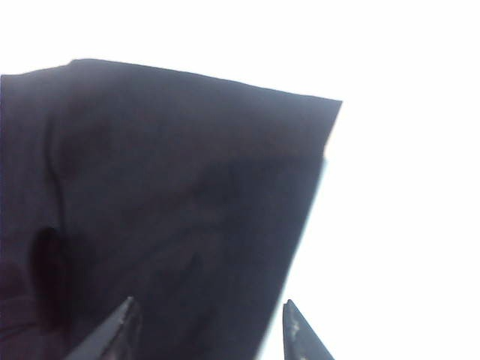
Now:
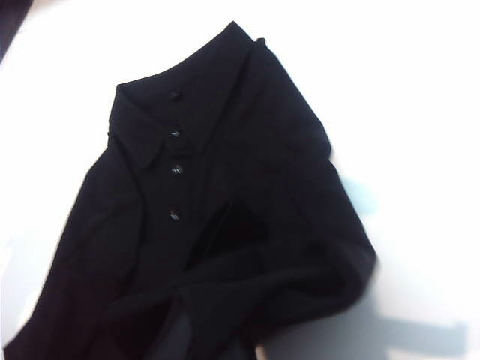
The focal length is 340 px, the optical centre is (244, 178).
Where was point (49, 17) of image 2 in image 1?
out of view
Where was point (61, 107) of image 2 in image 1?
out of view
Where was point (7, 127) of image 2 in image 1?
out of view
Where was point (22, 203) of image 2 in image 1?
out of view
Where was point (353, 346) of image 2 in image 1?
out of view
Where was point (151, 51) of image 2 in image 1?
out of view
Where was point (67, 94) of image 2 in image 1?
out of view
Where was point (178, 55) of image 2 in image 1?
out of view
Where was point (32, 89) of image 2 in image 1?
out of view
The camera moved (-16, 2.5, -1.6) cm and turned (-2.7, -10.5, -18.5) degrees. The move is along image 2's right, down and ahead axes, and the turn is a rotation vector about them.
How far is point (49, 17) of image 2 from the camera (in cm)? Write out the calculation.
Same point in image 1: out of view, so can't triangulate
Estimated depth ≈ 67.5 cm
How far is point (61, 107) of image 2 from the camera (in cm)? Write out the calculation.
Same point in image 1: out of view, so can't triangulate
Estimated depth ≈ 54.2 cm
